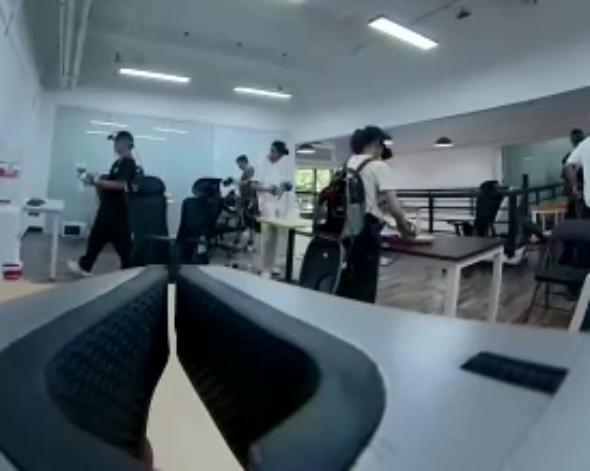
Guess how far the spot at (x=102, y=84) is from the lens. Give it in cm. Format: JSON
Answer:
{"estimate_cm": 381}
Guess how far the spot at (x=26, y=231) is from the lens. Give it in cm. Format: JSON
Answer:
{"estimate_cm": 394}
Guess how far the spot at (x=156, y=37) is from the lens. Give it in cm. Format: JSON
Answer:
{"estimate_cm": 401}
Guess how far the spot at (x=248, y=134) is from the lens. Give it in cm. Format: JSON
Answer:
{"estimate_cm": 501}
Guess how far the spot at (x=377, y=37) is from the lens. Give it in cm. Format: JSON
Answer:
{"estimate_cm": 464}
